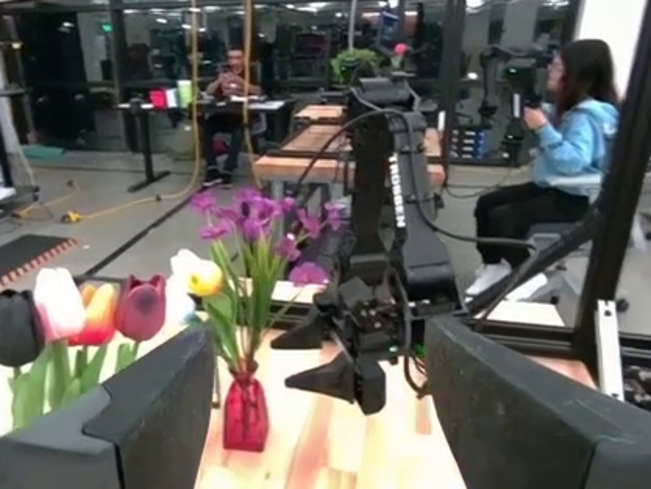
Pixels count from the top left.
* **estimated 3D distance, the spot at (569, 89) to the spot at (105, 46):** 4.33 m
* **d_depth(the spot at (648, 303), the spot at (476, 397)):** 2.81 m
* **the spot at (569, 89) distance from viewpoint:** 2.30 m
* **spatial distance the spot at (476, 397) to the spot at (559, 125):** 2.46 m
* **foreground pick, the spot at (105, 46) vs the spot at (559, 125):** The spot at (559, 125)
* **sensor-to-spot at (124, 178) distance:** 4.85 m
